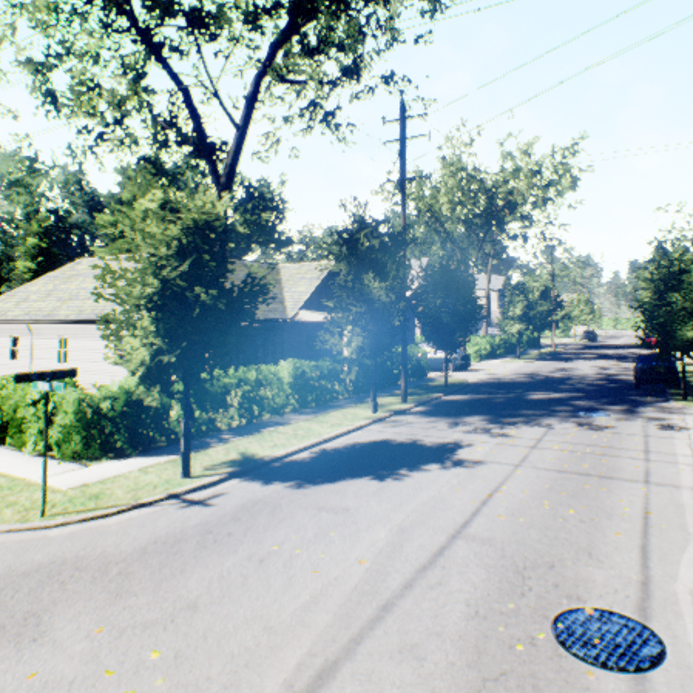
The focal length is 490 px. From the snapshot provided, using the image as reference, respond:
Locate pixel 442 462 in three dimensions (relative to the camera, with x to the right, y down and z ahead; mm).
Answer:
(2363, 2719, 12014)

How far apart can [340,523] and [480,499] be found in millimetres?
2756

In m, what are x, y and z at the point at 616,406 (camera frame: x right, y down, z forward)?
(10.44, 2.28, 18.29)

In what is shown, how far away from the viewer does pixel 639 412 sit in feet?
55.8

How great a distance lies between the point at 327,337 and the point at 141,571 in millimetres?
10698

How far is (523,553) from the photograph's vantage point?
739cm

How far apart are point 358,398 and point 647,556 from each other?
47.7 ft

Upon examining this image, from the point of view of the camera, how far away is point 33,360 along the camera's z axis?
31456 millimetres

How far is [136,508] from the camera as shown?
983 centimetres

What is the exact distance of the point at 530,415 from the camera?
17.1m

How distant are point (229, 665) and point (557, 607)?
146 inches

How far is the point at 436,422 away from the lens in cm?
1659

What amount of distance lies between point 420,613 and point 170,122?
62.7 feet

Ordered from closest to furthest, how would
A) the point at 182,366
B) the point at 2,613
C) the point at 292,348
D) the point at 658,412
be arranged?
the point at 2,613 → the point at 182,366 → the point at 658,412 → the point at 292,348

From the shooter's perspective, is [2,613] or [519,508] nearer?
[2,613]

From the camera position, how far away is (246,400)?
704 inches

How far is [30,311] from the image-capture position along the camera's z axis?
32399 mm

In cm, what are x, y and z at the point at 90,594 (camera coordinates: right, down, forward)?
(-313, 304, 695)

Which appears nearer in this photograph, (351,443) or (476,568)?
(476,568)

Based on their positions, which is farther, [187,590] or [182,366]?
[182,366]

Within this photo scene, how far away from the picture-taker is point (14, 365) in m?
32.6

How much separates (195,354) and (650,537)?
8751 mm

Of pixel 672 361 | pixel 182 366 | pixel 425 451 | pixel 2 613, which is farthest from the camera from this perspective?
pixel 672 361
